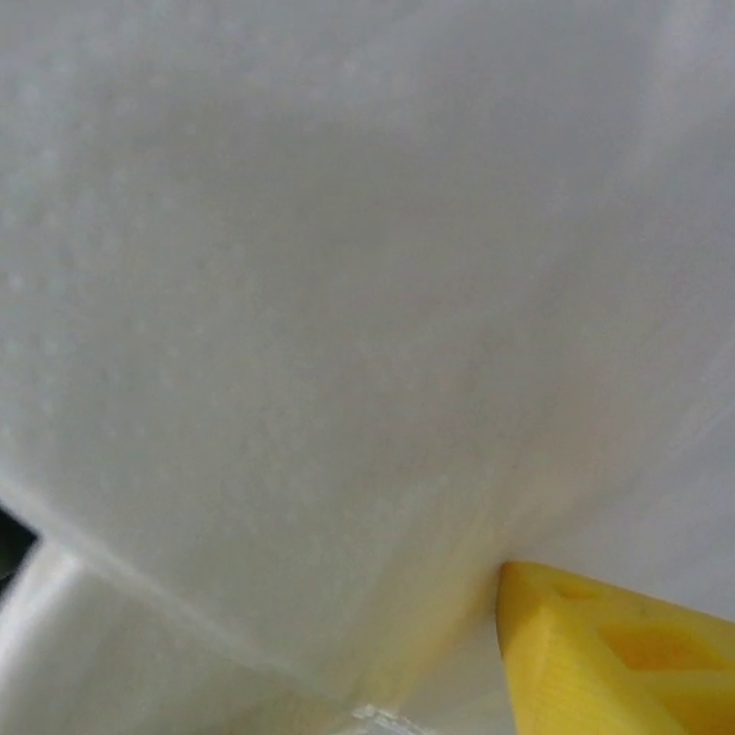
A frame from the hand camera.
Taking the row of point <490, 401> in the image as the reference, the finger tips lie below it.
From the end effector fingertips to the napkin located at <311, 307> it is 48 mm.
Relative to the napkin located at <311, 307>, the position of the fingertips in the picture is lower.
